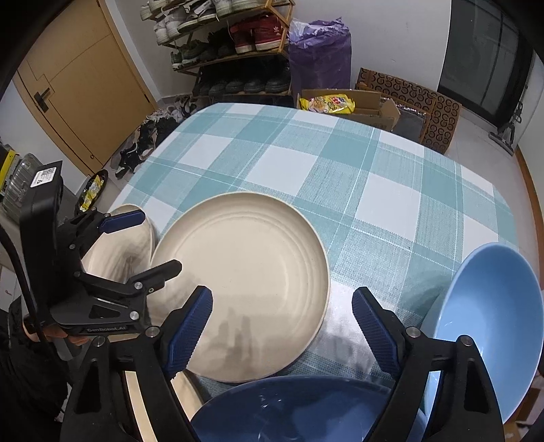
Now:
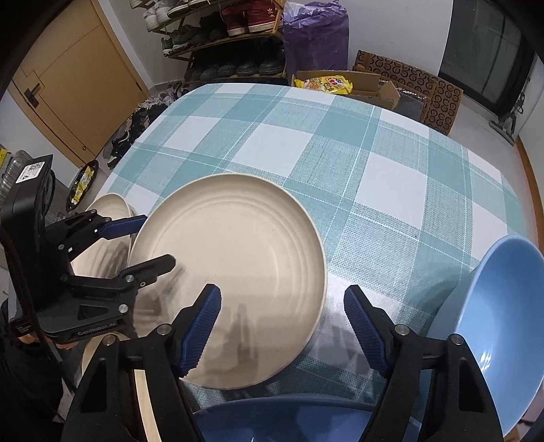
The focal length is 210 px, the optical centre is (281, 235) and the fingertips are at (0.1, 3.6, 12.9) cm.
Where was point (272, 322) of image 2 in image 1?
[279, 323]
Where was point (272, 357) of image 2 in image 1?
[278, 353]
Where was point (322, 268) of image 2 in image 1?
[326, 276]
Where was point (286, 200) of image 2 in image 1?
[294, 216]
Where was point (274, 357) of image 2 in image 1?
[279, 354]
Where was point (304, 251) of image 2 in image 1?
[310, 261]
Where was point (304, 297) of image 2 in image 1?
[310, 302]
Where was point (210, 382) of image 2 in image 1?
[218, 376]
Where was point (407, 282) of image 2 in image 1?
[401, 288]
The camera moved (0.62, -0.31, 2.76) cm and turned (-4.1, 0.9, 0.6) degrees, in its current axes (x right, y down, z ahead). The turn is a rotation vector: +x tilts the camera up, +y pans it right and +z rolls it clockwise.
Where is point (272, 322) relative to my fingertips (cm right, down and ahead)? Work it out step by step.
In image 1: (279, 323)
Lens distortion: small
Corrected for the turn = (279, 323) rotated by (4.1, -0.9, -0.6) degrees = (277, 306)
Shift in y = 306 − 322 = -16 px
Pixels from centre = 306 − 235 = 71 px
Depth = (focal length × move down − pixels from centre × move ahead) ÷ shift = (210 × (-0.31) − 71 × 2.76) ÷ (-16) = (-65.1 − 195.96) ÷ (-16) = -261.06 ÷ (-16) = 16.3 cm
Right of the camera ≈ -0.8 cm
Down from the camera ≈ 7.3 cm
From the fingertips = (right, down, depth) − fingertips = (-0.8, 7.3, 16.3) − (0.1, 3.6, 12.9) = (-0.9, 3.7, 3.4) cm
Would the fingertips close on that exact spot? no
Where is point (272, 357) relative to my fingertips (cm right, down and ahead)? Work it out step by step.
In image 1: (278, 353)
Lens distortion: large, but it has little effect on this depth
Corrected for the turn = (278, 353) rotated by (4.1, -0.9, -0.6) degrees = (276, 334)
Shift in y = 334 − 357 = -23 px
Pixels from centre = 334 − 235 = 99 px
Depth = (focal length × move down − pixels from centre × move ahead) ÷ shift = (210 × (-0.31) − 99 × 2.76) ÷ (-23) = (-65.1 − 273.24) ÷ (-23) = -338.34 ÷ (-23) = 14.7 cm
Right of the camera ≈ -0.7 cm
Down from the camera ≈ 9.8 cm
From the fingertips = (right, down, depth) − fingertips = (-0.7, 9.8, 14.7) − (0.1, 3.6, 12.9) = (-0.8, 6.2, 1.8) cm
Would the fingertips close on that exact spot? no
